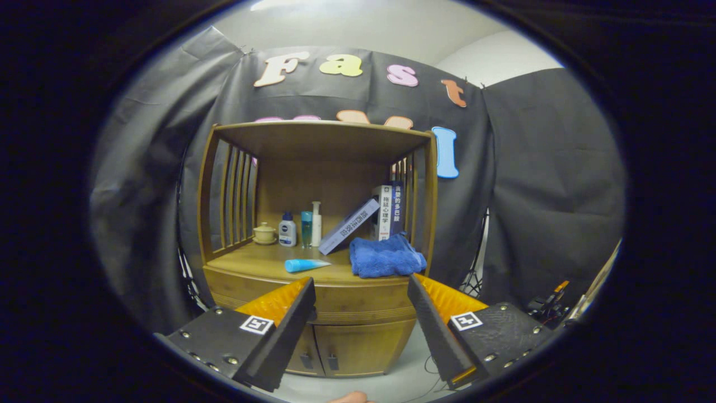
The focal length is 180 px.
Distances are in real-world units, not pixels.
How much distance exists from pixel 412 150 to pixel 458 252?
2.505 ft

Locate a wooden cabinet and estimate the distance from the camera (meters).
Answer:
(358,341), 0.393 meters

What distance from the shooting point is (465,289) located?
1150 mm

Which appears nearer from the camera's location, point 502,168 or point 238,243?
point 238,243

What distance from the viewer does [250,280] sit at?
0.316 meters

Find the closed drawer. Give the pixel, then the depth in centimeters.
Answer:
(358, 299), 35.7 centimeters

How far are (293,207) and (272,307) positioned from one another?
62.5 cm

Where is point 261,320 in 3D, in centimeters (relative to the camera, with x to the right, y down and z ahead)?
(-5.3, 6.7, 6.8)

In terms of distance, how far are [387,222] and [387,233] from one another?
3.9 cm

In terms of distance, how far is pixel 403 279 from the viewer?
1.240ft

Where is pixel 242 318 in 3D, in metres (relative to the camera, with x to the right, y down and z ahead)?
(-0.064, 0.067, 0.064)

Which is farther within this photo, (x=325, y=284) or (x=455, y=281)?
(x=455, y=281)

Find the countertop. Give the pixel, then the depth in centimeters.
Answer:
[257, 262], 40.3 centimeters

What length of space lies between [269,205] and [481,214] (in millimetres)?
1106

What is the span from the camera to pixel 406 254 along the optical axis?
15.53 inches

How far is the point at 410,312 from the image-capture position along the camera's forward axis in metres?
0.388

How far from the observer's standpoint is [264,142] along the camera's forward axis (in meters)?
0.455

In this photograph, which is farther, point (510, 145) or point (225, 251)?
point (510, 145)

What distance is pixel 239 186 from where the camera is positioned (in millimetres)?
501

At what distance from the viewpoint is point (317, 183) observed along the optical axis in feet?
2.265
